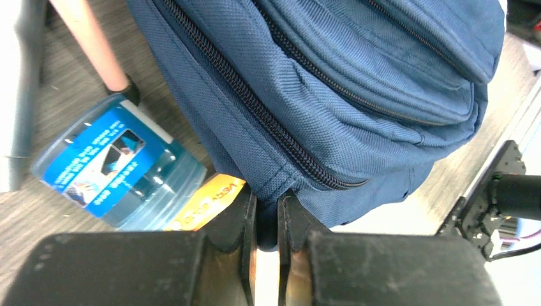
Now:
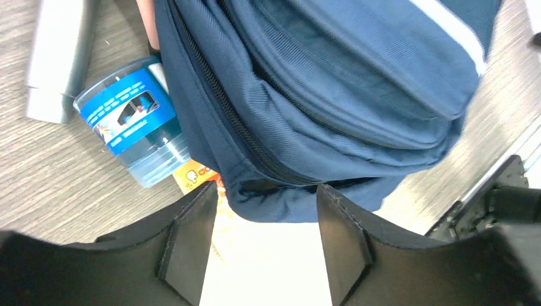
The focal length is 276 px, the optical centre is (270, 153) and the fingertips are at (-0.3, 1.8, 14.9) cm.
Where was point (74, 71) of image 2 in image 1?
[20, 127]
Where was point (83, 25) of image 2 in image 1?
[23, 73]
